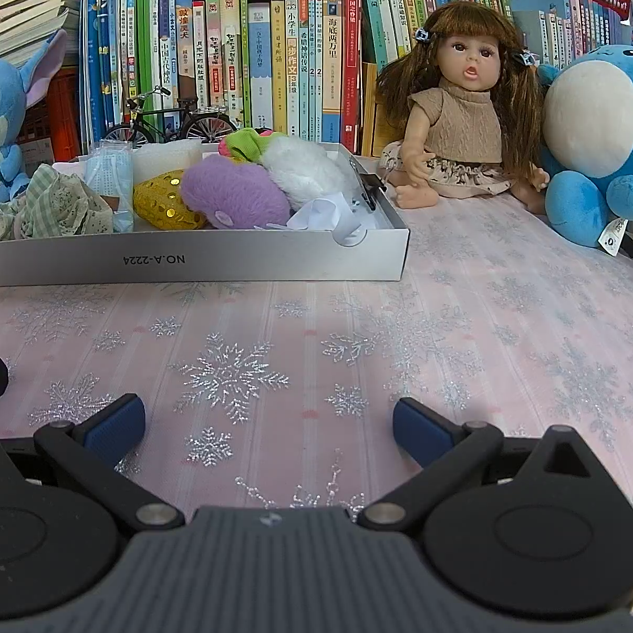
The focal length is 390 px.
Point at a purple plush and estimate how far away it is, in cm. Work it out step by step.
Location: (234, 194)
Endpoints: (180, 190), (283, 193)
Span in pixels = sqrt((283 - 180)^2 + (193 - 190)^2) = 103 px
Real span ≈ 7.0 cm
Depth = focal length * real span / span in pixels = 390 * 7.0 / 103 = 26.5 cm
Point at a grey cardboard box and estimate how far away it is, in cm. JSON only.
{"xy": [149, 256], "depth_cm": 21.7}
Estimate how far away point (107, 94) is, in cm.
41.3
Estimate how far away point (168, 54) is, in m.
0.412
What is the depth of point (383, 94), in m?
0.389
